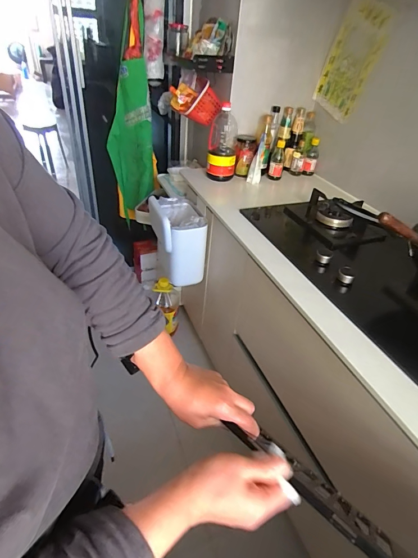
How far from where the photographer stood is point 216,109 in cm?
133.7

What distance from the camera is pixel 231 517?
0.33m

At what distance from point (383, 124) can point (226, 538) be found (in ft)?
5.02

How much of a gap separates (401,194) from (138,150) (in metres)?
1.20

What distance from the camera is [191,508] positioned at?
12.61 inches

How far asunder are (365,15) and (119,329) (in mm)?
1424

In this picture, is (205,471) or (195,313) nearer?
(205,471)

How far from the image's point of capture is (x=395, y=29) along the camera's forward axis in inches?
43.00

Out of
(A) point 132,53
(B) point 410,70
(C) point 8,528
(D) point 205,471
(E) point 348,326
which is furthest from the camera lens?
(A) point 132,53

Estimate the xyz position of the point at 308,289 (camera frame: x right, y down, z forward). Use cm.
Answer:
(24.9, 2.6, 82.9)

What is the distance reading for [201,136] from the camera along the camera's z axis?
162.9 centimetres

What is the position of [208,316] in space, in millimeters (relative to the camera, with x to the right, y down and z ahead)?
(-3, 153, 1341)

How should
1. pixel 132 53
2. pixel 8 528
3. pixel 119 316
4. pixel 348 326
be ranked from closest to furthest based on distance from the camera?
pixel 8 528 → pixel 119 316 → pixel 348 326 → pixel 132 53

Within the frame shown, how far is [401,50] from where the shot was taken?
1091mm

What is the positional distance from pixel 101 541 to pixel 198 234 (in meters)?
1.04

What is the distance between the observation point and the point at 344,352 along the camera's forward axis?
2.206 ft

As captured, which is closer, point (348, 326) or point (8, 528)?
point (8, 528)

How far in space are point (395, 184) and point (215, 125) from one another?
2.378 ft

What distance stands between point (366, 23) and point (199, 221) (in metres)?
0.92

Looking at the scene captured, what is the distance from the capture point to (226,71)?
1244 mm

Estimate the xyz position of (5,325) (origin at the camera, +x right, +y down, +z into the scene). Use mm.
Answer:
(-146, 33, 238)

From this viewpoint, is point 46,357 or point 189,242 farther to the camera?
point 189,242

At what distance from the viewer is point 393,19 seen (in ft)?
3.55
